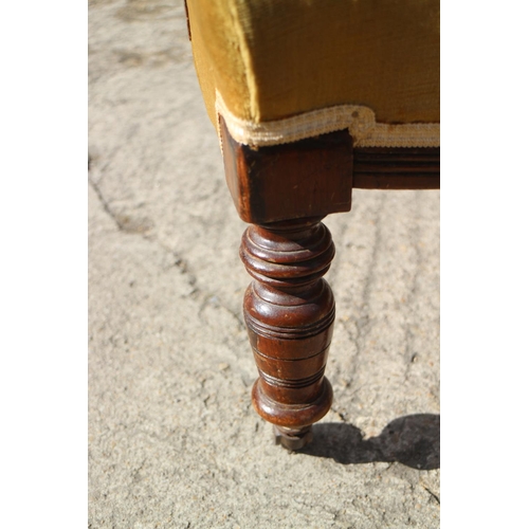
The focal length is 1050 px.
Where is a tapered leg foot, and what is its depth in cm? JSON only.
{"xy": [290, 324], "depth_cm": 69.5}
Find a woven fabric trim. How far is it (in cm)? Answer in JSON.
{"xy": [329, 124], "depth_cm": 60.3}
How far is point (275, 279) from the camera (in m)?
0.68
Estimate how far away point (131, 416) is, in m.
0.87
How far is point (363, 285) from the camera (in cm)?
103.0
